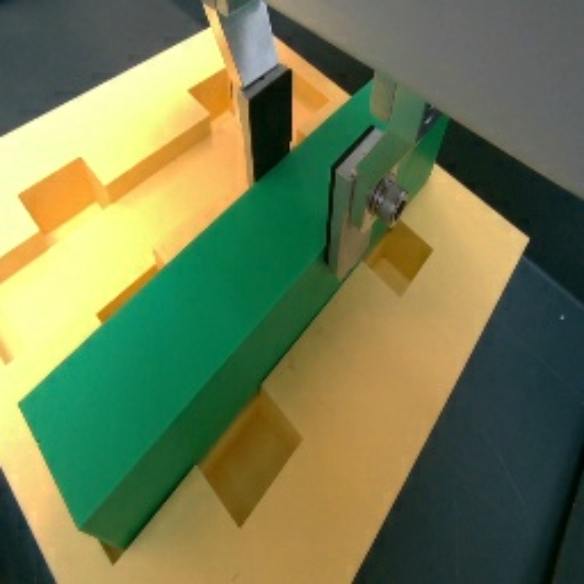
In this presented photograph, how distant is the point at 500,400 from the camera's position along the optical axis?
209 mm

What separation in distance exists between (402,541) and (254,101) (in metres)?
0.163

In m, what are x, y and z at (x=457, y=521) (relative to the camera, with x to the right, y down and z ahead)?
(0.087, 0.087, 0.178)

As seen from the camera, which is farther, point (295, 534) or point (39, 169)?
point (39, 169)

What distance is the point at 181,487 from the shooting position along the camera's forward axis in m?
0.123

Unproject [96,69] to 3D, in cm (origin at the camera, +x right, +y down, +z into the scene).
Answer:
(-16.3, -14.4, 30.5)

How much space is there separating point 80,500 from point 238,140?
0.171m

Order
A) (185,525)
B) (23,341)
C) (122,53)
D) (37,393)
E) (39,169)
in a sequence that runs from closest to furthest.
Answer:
(37,393)
(185,525)
(23,341)
(39,169)
(122,53)

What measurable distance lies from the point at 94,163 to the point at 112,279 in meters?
0.053

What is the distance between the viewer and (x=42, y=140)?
0.617 ft

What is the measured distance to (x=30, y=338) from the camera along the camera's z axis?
0.150 metres

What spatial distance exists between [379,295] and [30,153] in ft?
0.608

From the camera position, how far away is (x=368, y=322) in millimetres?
159

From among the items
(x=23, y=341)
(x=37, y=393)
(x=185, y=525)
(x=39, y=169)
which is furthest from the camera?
(x=39, y=169)

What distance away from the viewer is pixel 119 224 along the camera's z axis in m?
0.181

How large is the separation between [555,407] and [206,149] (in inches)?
9.37

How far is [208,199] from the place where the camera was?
19.4 cm

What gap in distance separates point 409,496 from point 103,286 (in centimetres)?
16.9

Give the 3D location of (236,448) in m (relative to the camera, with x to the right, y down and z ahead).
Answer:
(-0.022, 0.051, 0.155)

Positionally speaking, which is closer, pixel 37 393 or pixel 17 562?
pixel 37 393

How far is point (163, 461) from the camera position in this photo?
104 millimetres

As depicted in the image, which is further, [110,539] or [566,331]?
[566,331]

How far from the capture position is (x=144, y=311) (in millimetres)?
112
